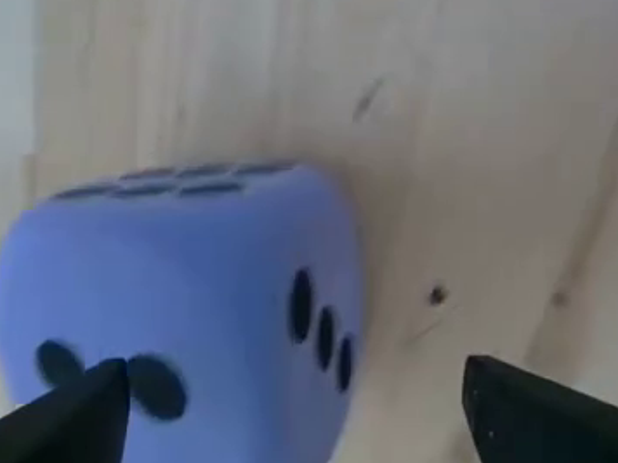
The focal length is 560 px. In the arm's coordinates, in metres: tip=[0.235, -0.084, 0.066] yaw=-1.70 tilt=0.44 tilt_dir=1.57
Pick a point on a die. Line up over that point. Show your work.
Die: at (177, 335)
Going straight down, the gripper lands at: (382, 249)
Offset right in the picture ≈ -0.029 m
Offset up in the picture ≈ 0.000 m
Picture right, in the arm's axes = (cos(yaw), sin(yaw)) = (cos(-1.70), sin(-1.70)) = (-0.129, -0.992)
Picture up, in the arm's axes = (-sin(yaw), cos(yaw)) = (0.992, -0.129)
Move = offset right × picture right + offset up × picture up = -0.029 × (-0.129, -0.992) + 0.000 × (0.992, -0.129) = (0.004, 0.029) m
Goal = tip + move = (0.235, -0.084) + (0.004, 0.029) = (0.239, -0.055) m
Distance to move = √(0.004² + 0.029²) = 0.029 m
Lined up before moving (within 0.02 m)? 0.029 ≥ 0.02, so no
